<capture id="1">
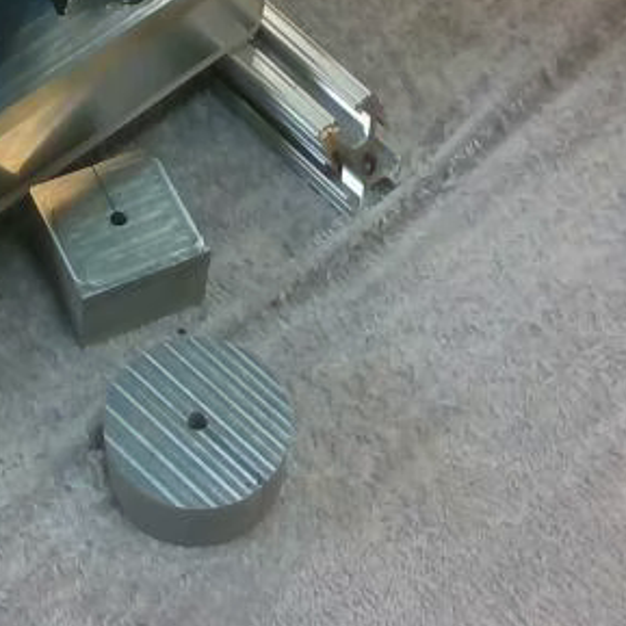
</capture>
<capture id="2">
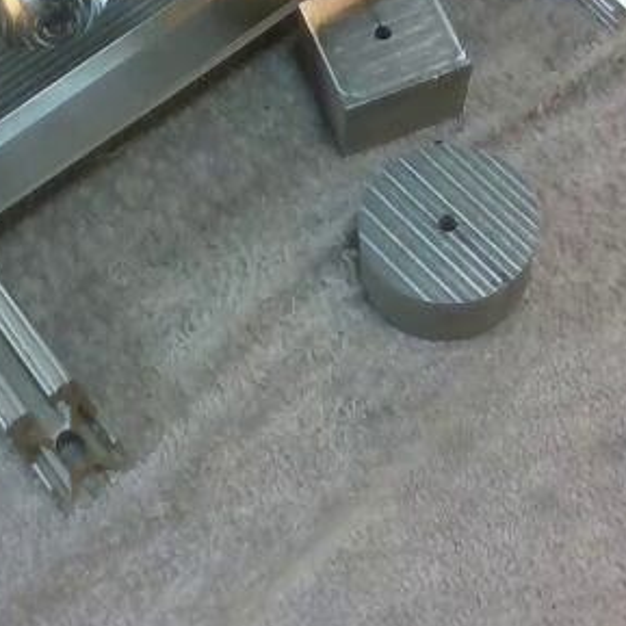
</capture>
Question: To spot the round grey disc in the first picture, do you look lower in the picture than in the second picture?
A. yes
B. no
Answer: A

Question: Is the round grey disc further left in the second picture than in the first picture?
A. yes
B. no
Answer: B

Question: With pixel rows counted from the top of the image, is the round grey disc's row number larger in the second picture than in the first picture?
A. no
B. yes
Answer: A

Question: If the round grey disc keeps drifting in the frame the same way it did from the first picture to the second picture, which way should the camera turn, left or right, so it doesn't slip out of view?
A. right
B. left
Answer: A

